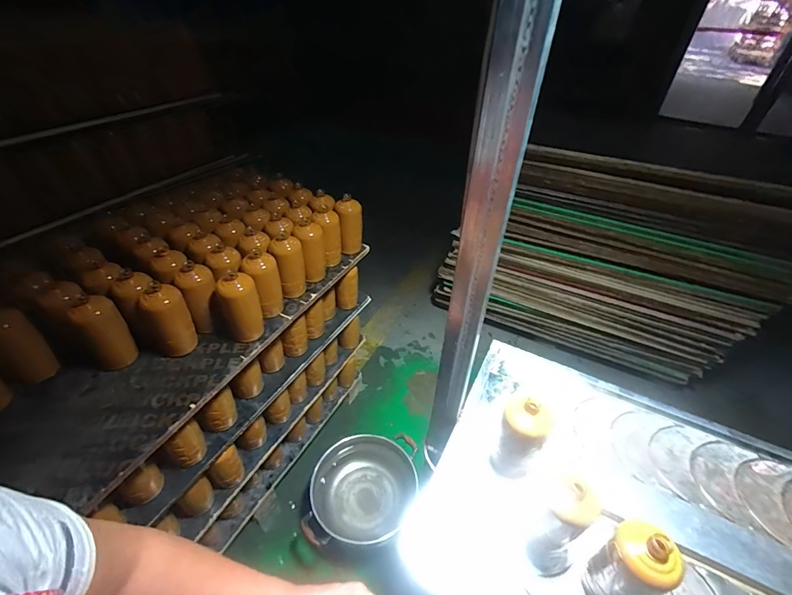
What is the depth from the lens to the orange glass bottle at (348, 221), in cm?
118.3
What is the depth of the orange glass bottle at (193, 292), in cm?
89.5
